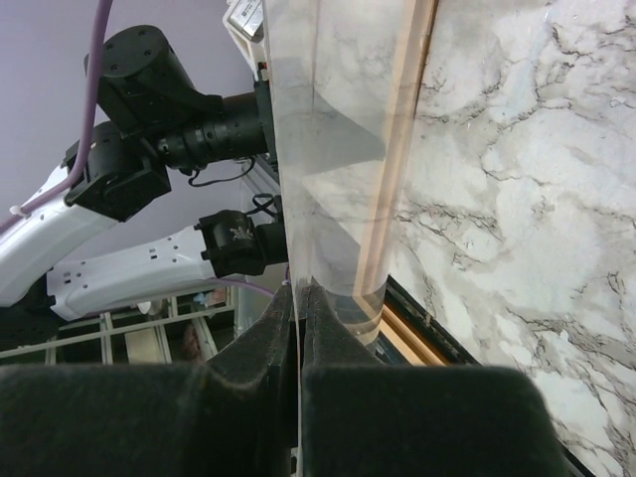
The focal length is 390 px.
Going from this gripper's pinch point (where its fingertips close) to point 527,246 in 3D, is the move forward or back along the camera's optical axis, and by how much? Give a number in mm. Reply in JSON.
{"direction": "forward", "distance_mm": 124}

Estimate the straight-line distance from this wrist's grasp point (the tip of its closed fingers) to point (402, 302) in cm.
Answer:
27.9

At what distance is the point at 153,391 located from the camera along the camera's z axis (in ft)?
0.11

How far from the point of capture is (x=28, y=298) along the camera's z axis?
439 mm

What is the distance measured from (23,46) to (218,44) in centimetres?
28.4

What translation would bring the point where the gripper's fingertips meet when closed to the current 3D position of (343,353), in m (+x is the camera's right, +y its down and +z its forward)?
(0.011, 0.004, -0.069)

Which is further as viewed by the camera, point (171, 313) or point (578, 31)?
point (171, 313)

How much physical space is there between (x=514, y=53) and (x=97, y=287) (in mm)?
494

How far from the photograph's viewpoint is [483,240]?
30.6cm

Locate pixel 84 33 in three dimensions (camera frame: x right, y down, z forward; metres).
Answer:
(-0.358, -0.315, 0.585)

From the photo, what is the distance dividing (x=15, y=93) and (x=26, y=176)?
0.440ft

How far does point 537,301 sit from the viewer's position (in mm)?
272

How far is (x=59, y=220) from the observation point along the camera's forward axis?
0.36m

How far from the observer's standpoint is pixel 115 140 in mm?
345

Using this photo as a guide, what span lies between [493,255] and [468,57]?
6.02 inches

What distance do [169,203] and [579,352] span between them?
73.1cm

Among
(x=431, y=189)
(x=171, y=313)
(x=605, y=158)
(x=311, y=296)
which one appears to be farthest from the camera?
(x=171, y=313)

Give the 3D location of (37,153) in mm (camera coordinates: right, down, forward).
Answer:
(-470, -144, 640)

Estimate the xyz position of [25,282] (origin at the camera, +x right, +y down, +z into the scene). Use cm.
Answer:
(-31.5, 4.5, 41.1)

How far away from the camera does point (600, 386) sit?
24.2 centimetres

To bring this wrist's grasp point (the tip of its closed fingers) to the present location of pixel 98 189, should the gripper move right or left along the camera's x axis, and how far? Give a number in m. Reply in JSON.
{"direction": "left", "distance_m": 0.192}

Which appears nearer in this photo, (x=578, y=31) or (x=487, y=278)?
(x=578, y=31)

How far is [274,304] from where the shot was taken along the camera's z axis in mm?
116

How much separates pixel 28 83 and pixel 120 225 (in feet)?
0.91

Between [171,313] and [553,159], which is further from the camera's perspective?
[171,313]

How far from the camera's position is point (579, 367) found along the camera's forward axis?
25.2 cm

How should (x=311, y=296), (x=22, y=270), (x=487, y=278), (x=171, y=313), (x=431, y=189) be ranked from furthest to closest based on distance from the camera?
(x=171, y=313) → (x=22, y=270) → (x=431, y=189) → (x=487, y=278) → (x=311, y=296)
